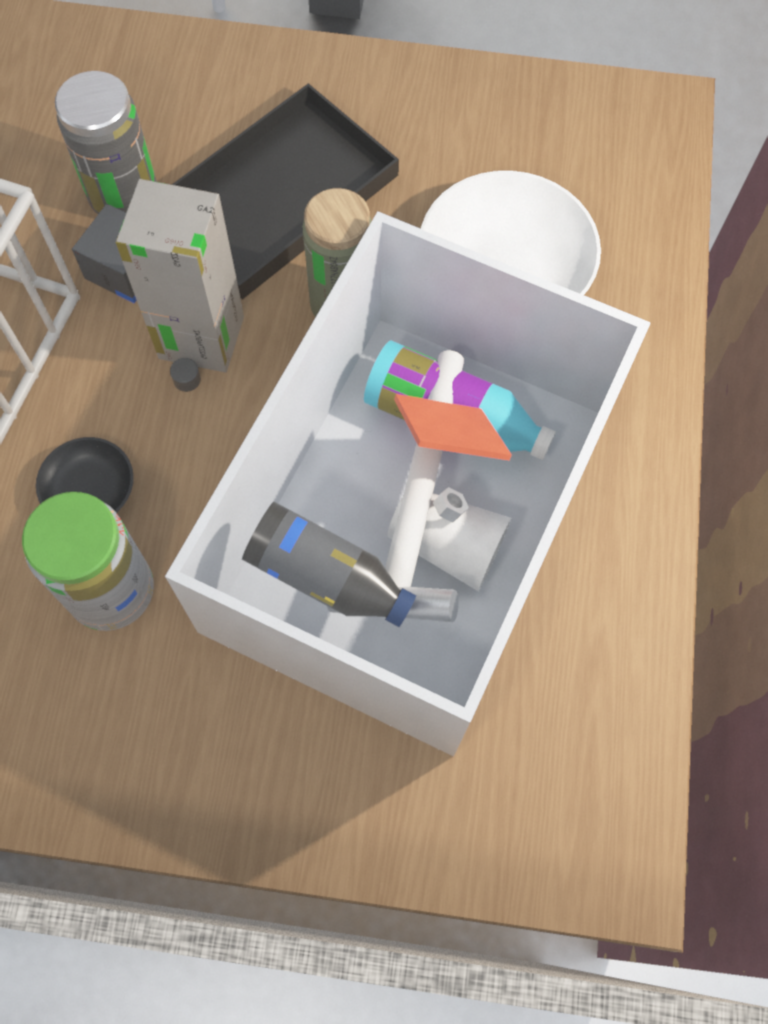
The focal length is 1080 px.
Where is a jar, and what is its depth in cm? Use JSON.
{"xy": [88, 560], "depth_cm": 86.5}
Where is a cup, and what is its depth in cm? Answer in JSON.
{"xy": [461, 542], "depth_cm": 96.1}
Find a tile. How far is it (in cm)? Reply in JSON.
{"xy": [451, 427], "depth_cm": 95.1}
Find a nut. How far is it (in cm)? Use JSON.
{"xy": [450, 505], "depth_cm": 94.9}
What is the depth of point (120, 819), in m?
0.94
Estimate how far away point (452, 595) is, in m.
0.89
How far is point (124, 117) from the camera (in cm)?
104.1
